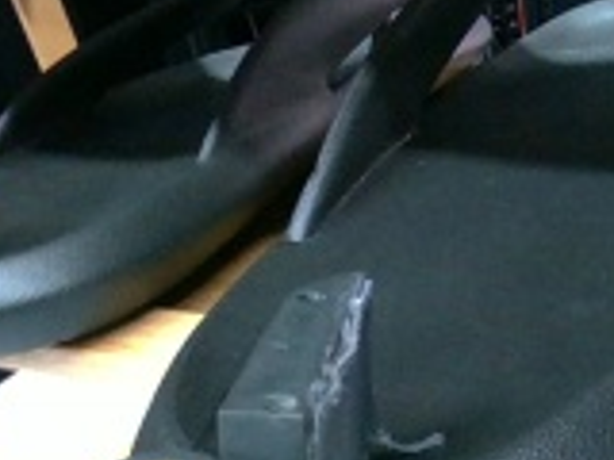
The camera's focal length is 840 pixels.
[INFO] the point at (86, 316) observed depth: 19.4cm
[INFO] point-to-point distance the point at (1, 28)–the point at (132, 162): 119.5cm
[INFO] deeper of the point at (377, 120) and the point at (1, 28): the point at (1, 28)
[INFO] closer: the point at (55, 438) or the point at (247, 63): the point at (247, 63)
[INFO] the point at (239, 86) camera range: 23.5cm
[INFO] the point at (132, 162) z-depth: 25.4cm
